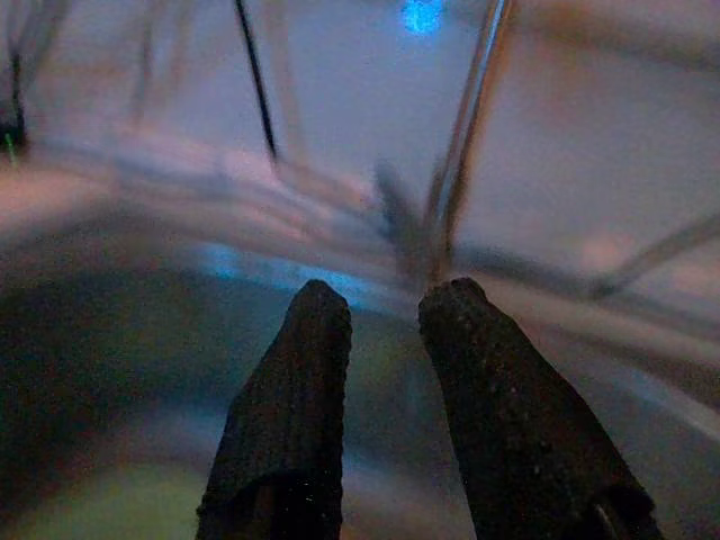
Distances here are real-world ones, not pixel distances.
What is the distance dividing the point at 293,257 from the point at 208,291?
0.224ft

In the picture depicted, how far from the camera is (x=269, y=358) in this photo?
7.4cm

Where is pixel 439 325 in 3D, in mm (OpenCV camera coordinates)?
(17, 13, 95)

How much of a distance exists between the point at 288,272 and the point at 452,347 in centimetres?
25.1

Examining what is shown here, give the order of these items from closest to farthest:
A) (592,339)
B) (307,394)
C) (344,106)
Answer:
1. (307,394)
2. (592,339)
3. (344,106)

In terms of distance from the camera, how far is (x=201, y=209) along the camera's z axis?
14.25 inches

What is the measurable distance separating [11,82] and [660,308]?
1.936ft

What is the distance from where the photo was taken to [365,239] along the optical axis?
36.8 centimetres

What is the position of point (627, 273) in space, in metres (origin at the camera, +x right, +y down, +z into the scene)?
(0.223, 0.008, 0.369)

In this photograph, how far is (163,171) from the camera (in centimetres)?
40.9

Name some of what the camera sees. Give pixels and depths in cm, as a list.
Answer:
- faucet [467, 124]: 30.8 cm

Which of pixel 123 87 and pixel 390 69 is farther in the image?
pixel 123 87

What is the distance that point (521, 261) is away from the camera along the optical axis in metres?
0.38

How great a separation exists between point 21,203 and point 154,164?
114mm

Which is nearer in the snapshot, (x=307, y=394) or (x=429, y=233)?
(x=307, y=394)

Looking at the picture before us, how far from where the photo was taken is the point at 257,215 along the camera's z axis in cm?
37.1

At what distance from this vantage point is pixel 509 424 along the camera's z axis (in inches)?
2.53

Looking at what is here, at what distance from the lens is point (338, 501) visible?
0.07 metres
